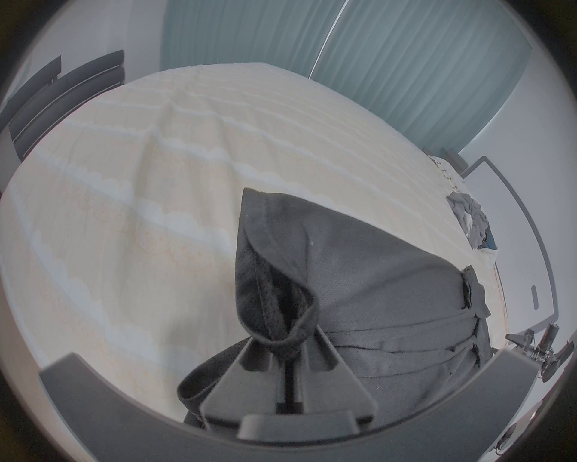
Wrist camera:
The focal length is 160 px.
Relative to pixel <277, 116>, pixel <429, 217> is further back by 3.9 cm.
From pixel <387, 109> to pixel <224, 300> it is 173.2 cm.
The 3D distance between pixel <218, 97> and pixel <429, 217> comes to 46.8 cm.
The z-distance from the camera to pixel <227, 332> is 7.3 cm.
The camera sees pixel <224, 300> at a depth of 8.0 cm.
The distance from the camera to pixel <218, 97> is 20.2 cm.
The z-distance from the camera to pixel <387, 109> is 101.2 cm.
The depth at pixel <185, 187> is 10.5 cm.
